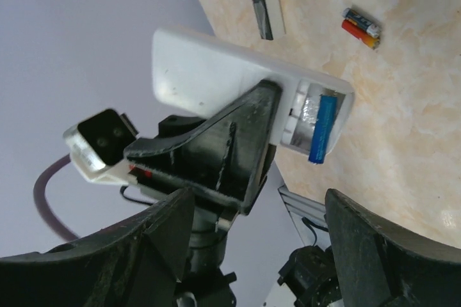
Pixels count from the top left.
**To put the remote control on the opposite side of the blue battery at [322, 127] in the camera's view, should it be moved right or left?**
Right.

**If a level laser beam moves downward across the image from its top, which of the blue battery at [322, 127] or the remote control does it cross first?**
The remote control.

**Which side of the photo, bottom or top, should a crop start from so that the remote control disappears before the blue battery at [322, 127]?**
Top.

**Sweeping your eyes across from the right edge, would the blue battery at [322, 127] be seen after or before the midpoint?**
Before.

